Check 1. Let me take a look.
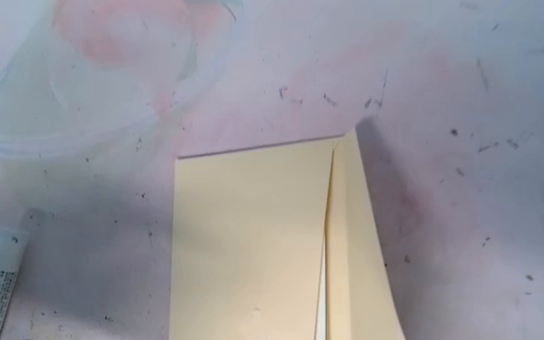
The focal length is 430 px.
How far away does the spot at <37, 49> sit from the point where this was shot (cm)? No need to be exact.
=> 37 centimeters.
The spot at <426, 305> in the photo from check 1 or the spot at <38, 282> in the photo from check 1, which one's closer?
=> The spot at <426, 305> in the photo from check 1.
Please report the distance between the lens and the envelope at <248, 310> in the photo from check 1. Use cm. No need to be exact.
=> 24 centimeters.
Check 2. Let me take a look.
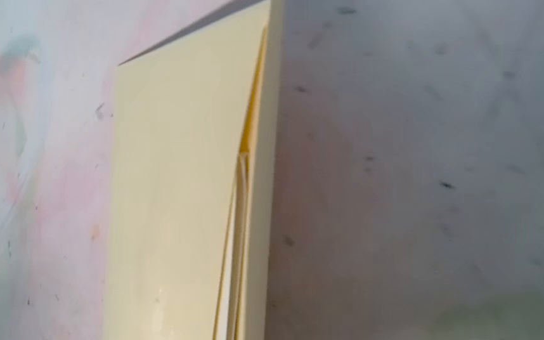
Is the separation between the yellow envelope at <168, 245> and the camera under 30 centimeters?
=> Yes.
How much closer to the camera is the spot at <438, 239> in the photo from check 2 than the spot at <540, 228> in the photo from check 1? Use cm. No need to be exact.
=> 8 centimeters.
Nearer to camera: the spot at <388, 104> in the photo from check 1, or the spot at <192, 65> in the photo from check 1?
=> The spot at <388, 104> in the photo from check 1.
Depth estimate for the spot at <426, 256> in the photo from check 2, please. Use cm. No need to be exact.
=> 13 centimeters.
